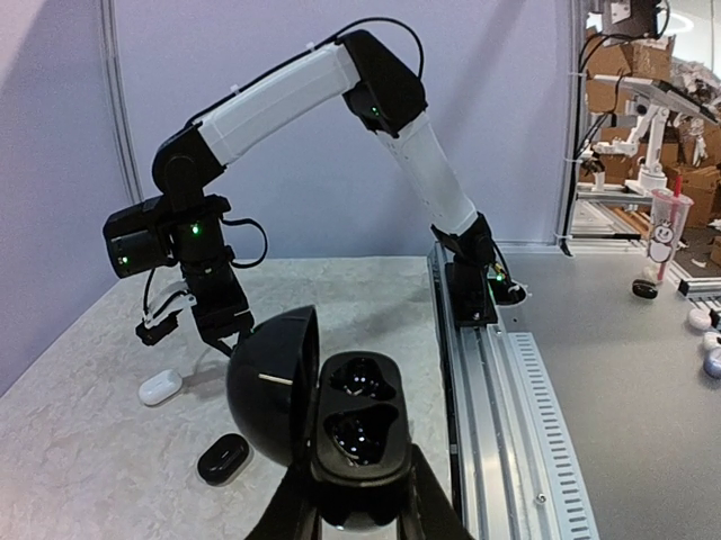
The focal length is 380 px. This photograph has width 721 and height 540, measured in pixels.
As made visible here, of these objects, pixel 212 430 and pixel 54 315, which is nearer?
pixel 212 430

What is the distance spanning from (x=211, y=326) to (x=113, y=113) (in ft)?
2.305

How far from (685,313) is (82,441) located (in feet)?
3.207

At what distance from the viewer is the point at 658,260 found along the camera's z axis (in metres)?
0.592

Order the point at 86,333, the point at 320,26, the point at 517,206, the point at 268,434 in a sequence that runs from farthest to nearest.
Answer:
the point at 517,206 → the point at 320,26 → the point at 86,333 → the point at 268,434

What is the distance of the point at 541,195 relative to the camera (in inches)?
29.86

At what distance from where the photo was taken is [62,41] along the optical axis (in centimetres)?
54.7

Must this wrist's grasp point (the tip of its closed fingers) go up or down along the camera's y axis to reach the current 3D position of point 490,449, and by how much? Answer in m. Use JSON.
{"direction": "down", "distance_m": 0.146}

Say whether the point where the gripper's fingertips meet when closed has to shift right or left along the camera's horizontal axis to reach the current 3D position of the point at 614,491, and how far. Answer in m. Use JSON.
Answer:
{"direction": "right", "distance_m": 0.263}

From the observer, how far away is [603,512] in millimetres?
268

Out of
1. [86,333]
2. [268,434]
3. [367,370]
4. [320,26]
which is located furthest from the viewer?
[320,26]

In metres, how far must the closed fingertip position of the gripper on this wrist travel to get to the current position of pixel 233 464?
0.331

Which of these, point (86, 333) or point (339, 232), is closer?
point (86, 333)

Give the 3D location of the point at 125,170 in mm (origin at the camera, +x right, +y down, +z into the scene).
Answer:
(-581, -237, 825)

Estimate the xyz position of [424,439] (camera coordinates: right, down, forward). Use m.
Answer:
(0.074, 0.192, 0.388)

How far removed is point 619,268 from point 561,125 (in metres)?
0.324

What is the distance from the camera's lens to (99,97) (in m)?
0.704

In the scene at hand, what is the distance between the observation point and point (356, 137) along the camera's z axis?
2.472 ft

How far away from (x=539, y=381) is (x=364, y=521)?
1.495 feet

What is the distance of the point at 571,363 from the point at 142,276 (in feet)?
2.855

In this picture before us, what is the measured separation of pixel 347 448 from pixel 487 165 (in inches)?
30.21

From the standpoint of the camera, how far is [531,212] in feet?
2.549

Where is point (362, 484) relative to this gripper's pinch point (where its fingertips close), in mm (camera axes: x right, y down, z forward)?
(1, -13, -31)

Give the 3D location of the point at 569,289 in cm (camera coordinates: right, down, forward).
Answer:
(39.1, 4.6, 63.3)

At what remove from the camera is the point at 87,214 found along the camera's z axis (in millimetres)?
705

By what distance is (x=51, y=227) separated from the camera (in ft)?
1.958

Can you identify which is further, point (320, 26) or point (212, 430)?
point (320, 26)
